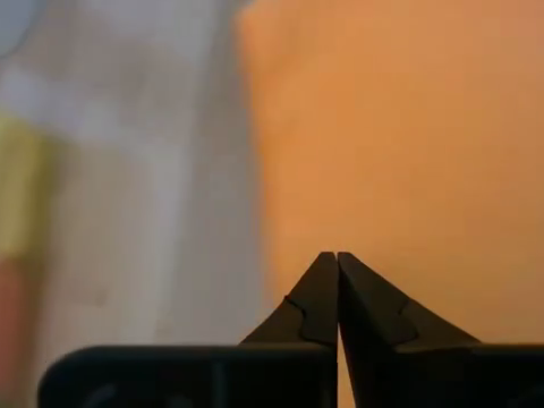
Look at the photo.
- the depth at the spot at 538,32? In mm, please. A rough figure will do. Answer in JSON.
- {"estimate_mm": 117}
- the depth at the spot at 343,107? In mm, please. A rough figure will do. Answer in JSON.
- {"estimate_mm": 152}
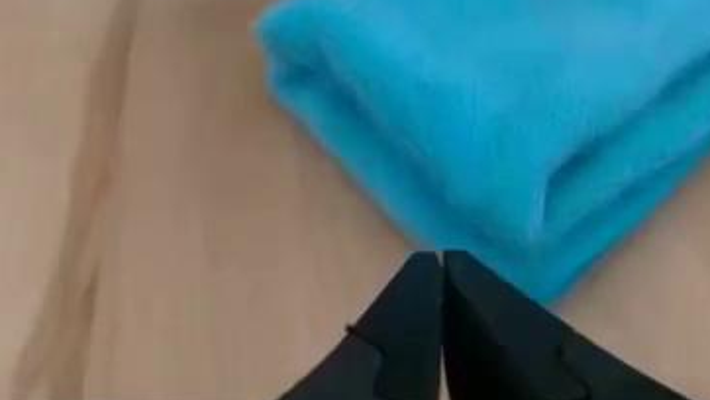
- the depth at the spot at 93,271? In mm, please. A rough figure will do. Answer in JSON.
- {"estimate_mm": 145}
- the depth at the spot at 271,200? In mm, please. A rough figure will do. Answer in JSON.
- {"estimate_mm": 157}
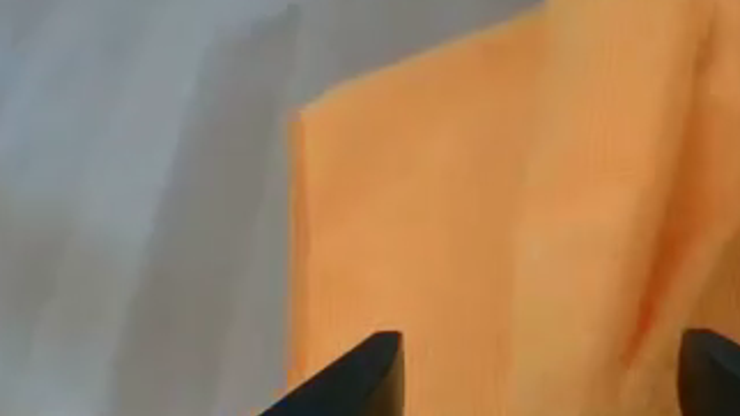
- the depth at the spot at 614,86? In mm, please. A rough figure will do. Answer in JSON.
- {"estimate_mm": 160}
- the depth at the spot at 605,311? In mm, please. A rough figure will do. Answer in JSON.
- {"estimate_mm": 134}
